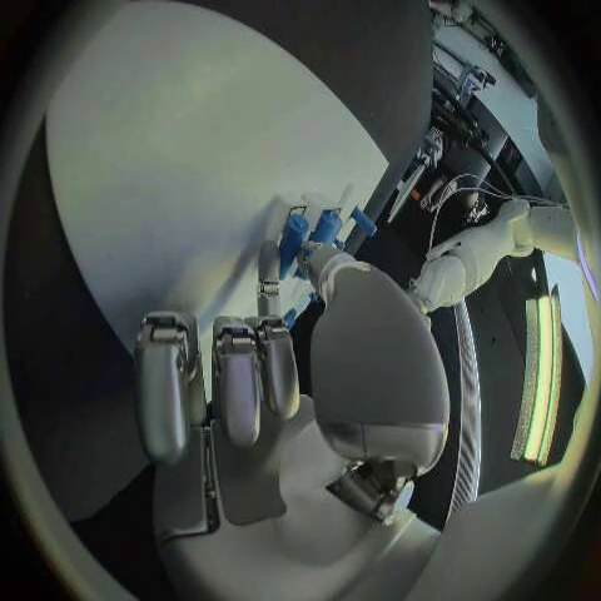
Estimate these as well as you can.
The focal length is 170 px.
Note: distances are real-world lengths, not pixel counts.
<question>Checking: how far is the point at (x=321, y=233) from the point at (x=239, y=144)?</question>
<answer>9.2 cm</answer>
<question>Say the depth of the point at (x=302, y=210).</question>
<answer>12.0 cm</answer>
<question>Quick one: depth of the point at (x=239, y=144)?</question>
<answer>6.5 cm</answer>
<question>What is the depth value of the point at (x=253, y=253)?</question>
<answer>13.1 cm</answer>
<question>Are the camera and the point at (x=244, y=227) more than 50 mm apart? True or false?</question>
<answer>true</answer>
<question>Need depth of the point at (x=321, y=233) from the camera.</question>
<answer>14.2 cm</answer>
